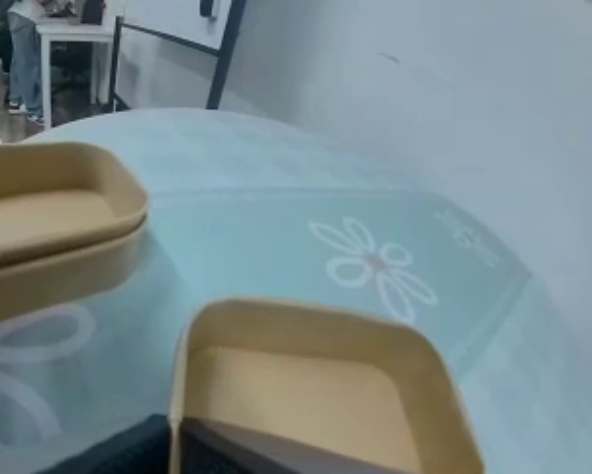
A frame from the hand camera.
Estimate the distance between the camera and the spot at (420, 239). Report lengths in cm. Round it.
46 centimetres
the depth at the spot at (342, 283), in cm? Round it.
28 centimetres
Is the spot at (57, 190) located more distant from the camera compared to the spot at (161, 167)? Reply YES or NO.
NO
